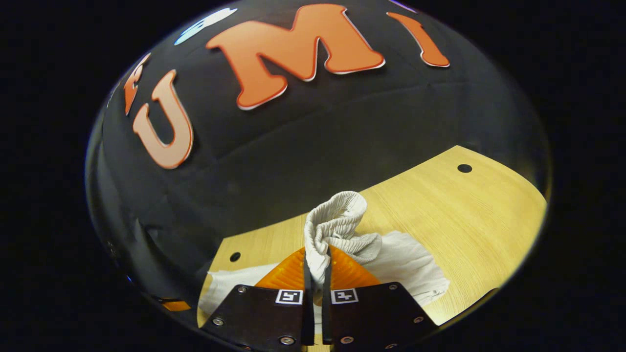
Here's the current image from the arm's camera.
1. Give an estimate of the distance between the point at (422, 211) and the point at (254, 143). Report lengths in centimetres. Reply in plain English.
Straight-line distance, the point at (422, 211) to the point at (254, 143): 37.5 centimetres.
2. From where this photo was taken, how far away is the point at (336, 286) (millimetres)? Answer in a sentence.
The camera is separated from the point at (336, 286) by 71 millimetres.
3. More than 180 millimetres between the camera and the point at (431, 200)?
yes
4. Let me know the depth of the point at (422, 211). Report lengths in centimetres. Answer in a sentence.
From the viewpoint of this photo, the point at (422, 211) is 22.8 centimetres away.
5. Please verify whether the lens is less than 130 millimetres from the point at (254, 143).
no
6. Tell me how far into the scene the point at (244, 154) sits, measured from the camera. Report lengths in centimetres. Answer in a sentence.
Seen from the camera, the point at (244, 154) lies at a depth of 33.1 centimetres.
